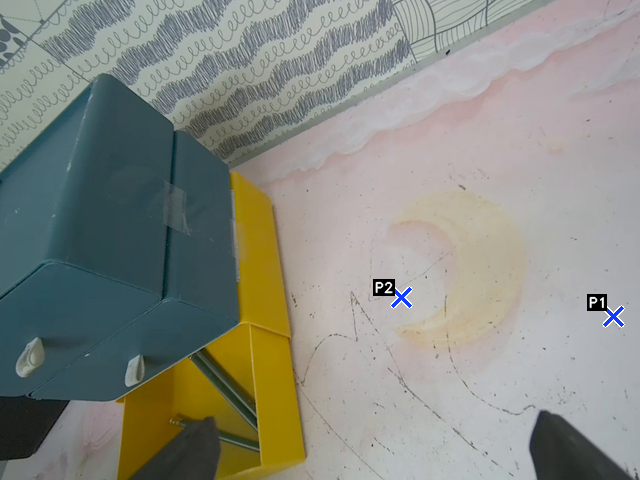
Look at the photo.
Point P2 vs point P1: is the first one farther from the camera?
Yes

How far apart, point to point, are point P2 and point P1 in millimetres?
~171 mm

